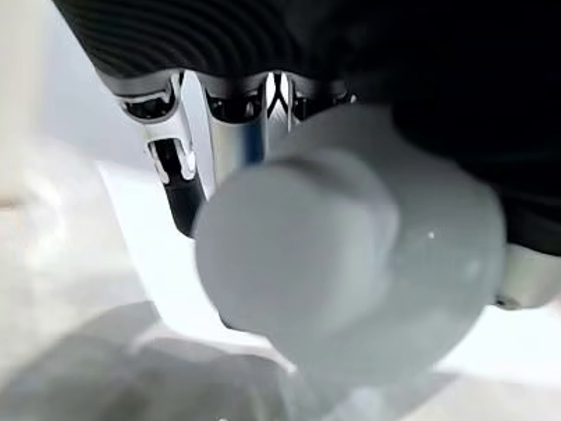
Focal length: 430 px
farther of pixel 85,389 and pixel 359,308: Pixel 85,389.
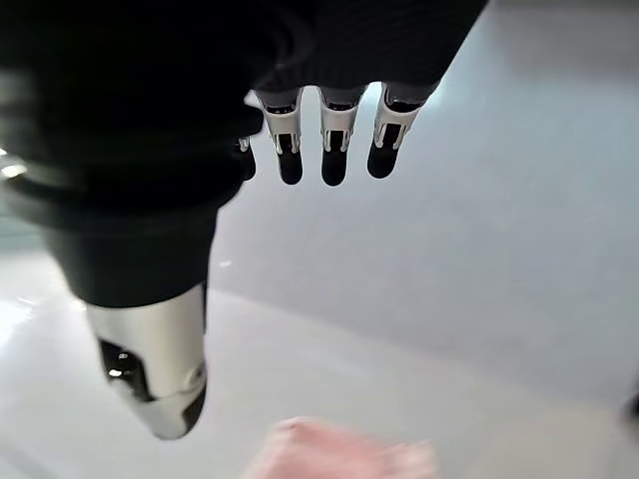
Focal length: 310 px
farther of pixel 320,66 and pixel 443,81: Pixel 443,81.
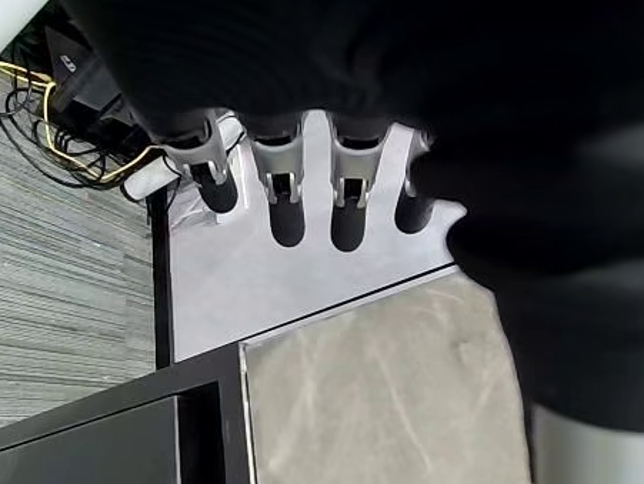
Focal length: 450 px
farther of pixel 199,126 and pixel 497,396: Pixel 497,396.
